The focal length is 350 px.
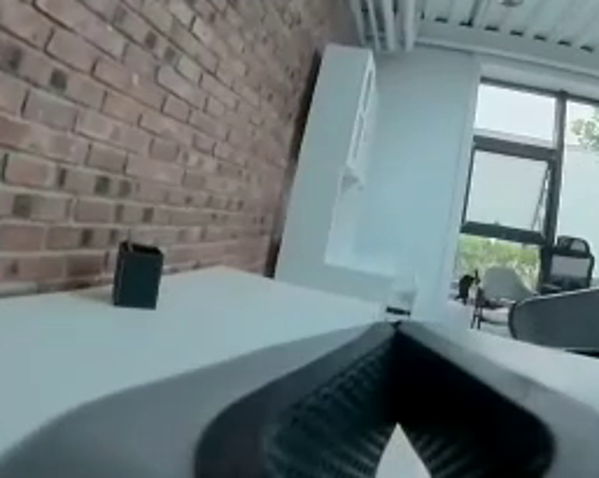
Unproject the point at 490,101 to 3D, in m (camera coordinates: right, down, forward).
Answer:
(1.875, -1.329, 2.926)

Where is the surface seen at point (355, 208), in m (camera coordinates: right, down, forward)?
(0.397, -0.213, 2.504)

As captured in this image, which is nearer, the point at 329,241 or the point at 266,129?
the point at 266,129

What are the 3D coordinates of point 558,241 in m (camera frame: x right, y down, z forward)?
(2.177, 0.115, 2.509)

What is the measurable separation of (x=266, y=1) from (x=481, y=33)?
2.495 m

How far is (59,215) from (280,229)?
139.8cm

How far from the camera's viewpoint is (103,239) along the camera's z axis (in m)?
0.838

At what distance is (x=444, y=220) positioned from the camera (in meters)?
2.854

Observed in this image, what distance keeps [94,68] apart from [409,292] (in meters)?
1.627

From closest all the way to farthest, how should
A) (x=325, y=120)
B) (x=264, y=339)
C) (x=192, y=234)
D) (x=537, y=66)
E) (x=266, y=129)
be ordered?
(x=264, y=339) → (x=192, y=234) → (x=266, y=129) → (x=325, y=120) → (x=537, y=66)

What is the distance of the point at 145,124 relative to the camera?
0.860 metres

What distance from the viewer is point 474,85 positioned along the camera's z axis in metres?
2.740

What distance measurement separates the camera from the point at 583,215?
2703 millimetres

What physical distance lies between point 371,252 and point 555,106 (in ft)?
7.951

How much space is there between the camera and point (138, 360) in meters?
0.582

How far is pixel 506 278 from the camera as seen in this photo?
2623 mm

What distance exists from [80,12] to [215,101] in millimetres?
571

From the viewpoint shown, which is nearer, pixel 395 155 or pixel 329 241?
pixel 329 241

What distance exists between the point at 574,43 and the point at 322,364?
374.2cm

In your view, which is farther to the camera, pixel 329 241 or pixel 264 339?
pixel 329 241

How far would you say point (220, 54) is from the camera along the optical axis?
1.049m

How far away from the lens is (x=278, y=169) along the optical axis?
5.892 feet

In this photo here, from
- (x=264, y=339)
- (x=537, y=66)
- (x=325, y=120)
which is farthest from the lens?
(x=537, y=66)
